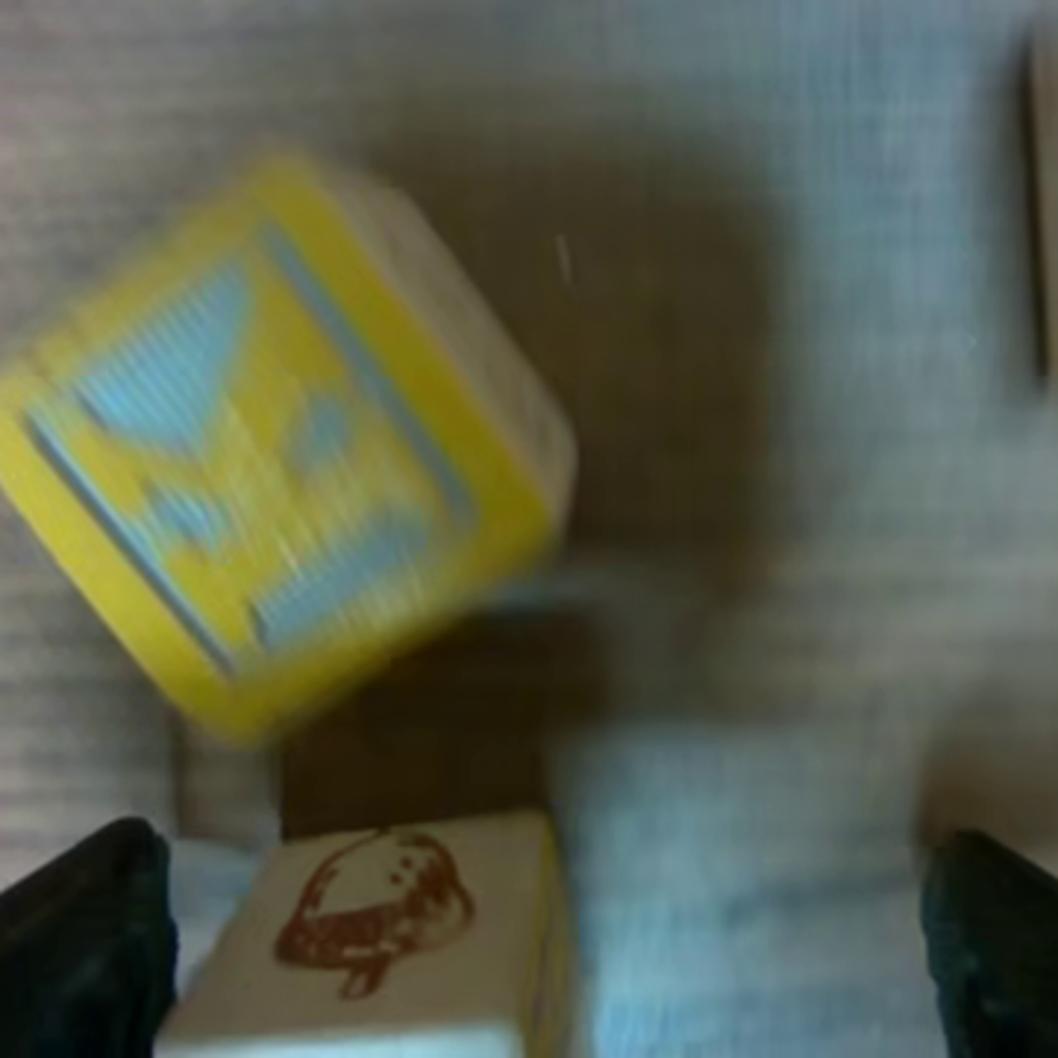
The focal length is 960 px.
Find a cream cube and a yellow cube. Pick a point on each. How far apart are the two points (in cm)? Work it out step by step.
Cream cube: at (392, 941), depth ~ 8.2 cm
Yellow cube: at (274, 439), depth ~ 6.2 cm
Difference across the image ~ 4.2 cm
Depth difference = 8.2 - 6.2 = 2.0 cm
Distance = sqrt(difference across the image**2 + depth difference**2) = sqrt(4.2**2 + 2.0**2) = 4.7 cm
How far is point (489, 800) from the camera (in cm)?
10.2
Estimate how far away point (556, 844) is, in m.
0.103
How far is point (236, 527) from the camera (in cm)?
6.3
